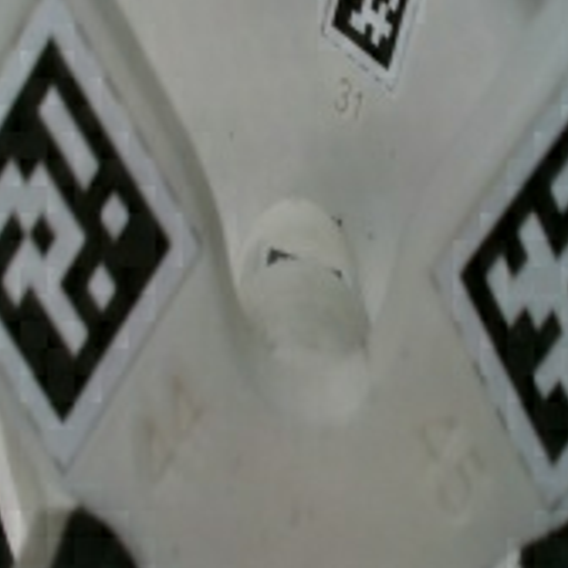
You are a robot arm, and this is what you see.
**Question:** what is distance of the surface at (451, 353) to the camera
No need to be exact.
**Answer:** around 70 millimetres

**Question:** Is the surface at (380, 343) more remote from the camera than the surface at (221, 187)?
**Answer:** no

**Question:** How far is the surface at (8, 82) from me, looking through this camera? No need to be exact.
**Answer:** around 65 millimetres

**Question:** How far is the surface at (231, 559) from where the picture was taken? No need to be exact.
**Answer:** around 73 millimetres

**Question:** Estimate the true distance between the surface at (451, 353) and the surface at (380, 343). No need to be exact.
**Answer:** around 9 millimetres

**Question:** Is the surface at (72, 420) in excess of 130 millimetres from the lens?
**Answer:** no

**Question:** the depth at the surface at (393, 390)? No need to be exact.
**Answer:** around 70 millimetres

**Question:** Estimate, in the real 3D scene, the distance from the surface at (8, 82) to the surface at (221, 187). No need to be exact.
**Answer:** around 114 millimetres

